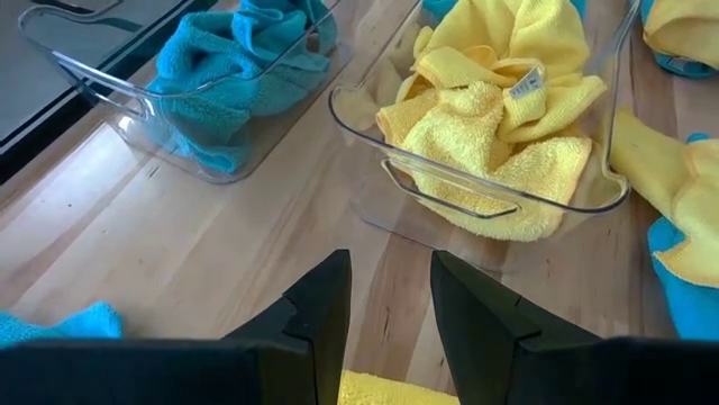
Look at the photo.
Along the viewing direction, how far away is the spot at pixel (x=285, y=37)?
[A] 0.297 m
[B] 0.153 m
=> [A] 0.297 m
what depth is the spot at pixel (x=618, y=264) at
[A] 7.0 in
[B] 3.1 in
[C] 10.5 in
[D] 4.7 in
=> [C] 10.5 in
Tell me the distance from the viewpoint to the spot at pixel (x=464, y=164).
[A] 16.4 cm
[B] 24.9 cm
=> [B] 24.9 cm
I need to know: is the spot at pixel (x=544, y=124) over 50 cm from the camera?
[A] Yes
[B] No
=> [B] No
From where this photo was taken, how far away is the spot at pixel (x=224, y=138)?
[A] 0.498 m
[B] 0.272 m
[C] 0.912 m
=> [B] 0.272 m
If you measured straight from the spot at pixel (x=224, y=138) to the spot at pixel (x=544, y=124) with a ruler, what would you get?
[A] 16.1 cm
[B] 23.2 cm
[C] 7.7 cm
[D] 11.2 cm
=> [B] 23.2 cm
